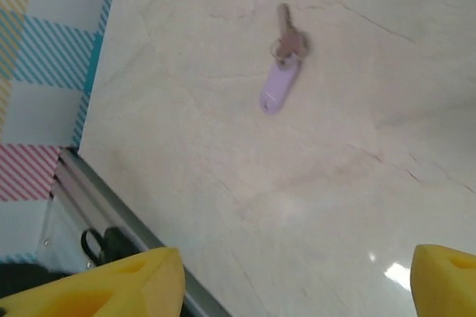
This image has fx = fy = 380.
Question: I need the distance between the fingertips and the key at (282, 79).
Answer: The key at (282, 79) is 18.2 cm away.

